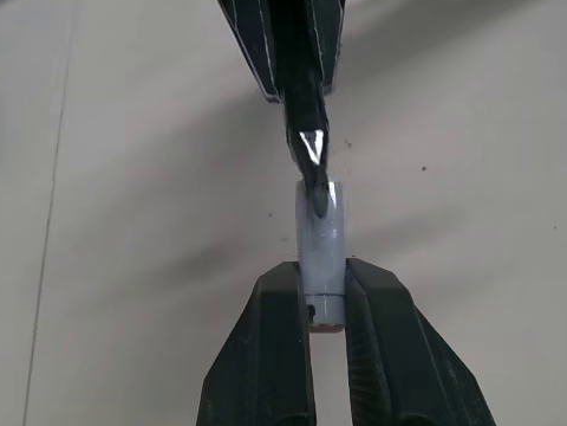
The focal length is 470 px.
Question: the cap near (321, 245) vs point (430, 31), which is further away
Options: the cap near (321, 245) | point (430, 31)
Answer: point (430, 31)

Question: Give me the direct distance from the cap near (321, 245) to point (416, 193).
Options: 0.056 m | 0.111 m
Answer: 0.111 m

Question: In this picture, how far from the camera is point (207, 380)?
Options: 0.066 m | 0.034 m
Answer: 0.066 m

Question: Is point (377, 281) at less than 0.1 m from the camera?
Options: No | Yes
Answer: Yes

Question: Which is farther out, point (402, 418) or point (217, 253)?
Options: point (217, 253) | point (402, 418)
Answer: point (217, 253)

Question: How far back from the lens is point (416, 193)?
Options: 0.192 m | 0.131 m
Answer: 0.192 m

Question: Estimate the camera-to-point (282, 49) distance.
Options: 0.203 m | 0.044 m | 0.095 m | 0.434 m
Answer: 0.095 m

